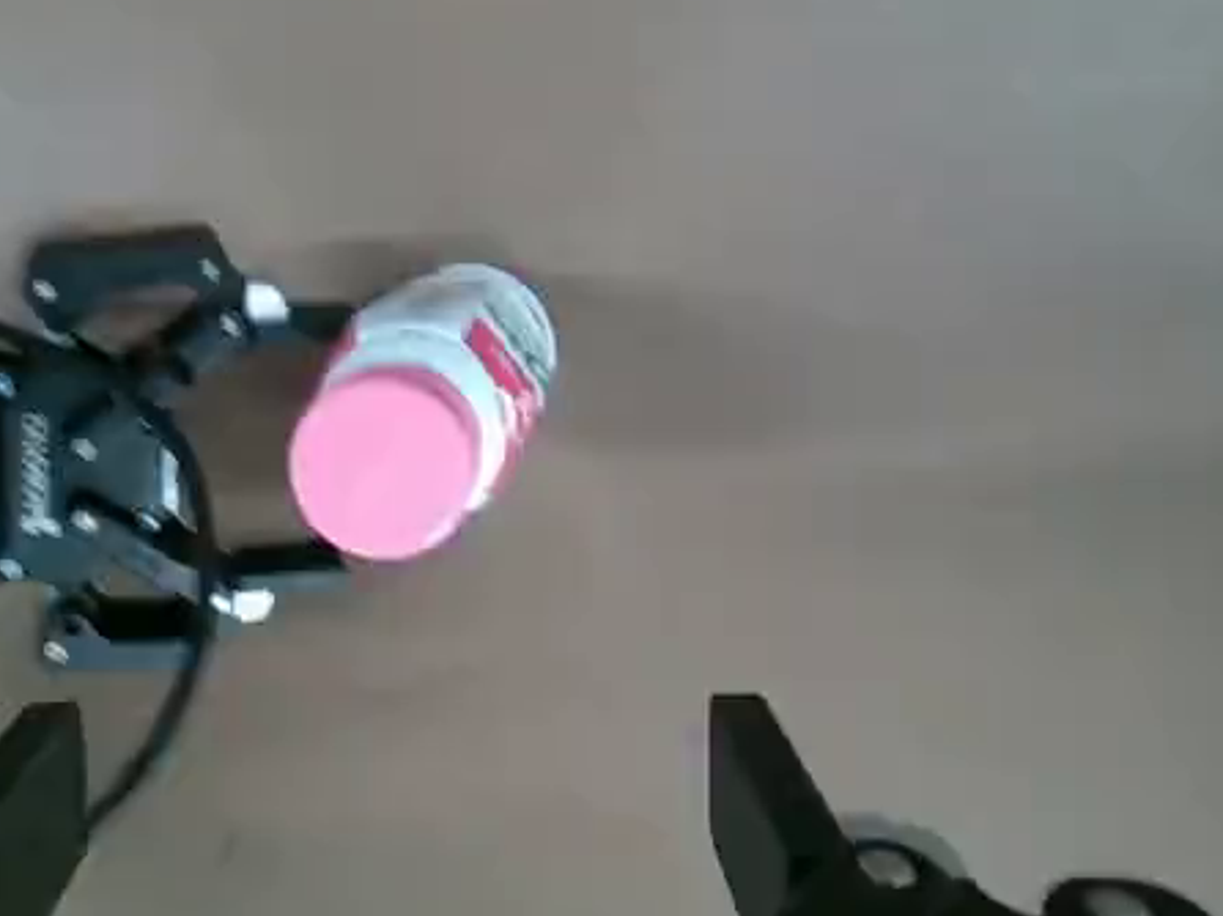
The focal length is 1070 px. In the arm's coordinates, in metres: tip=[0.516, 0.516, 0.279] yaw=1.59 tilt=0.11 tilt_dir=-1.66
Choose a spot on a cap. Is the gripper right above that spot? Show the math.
Cap: pixel (382, 462)
Going straight down, the gripper lands at: (522, 403)
Offset right in the picture ≈ -0.016 m
Offset up in the picture ≈ 0.022 m (measured parallel to the ground, though from here the point appears below the landing spot)
Picture right, in the arm's axes = (cos(yaw), sin(yaw)) = (cos(1.59), sin(1.59)) = (-0.019, 1.000)
Picture up, in the arm's axes = (-sin(yaw), cos(yaw)) = (-1.000, -0.019)
Move = offset right × picture right + offset up × picture up = -0.016 × (-0.019, 1.000) + 0.022 × (-1.000, -0.019) = (-0.022, -0.016) m
Goal = tip + move = (0.516, 0.516) + (-0.022, -0.016) = (0.494, 0.500) m
Distance to move = √((-0.022)² + (-0.016)²) = 0.027 m
Lined up (within 0.02 m)? 0.027 ≥ 0.02, so no
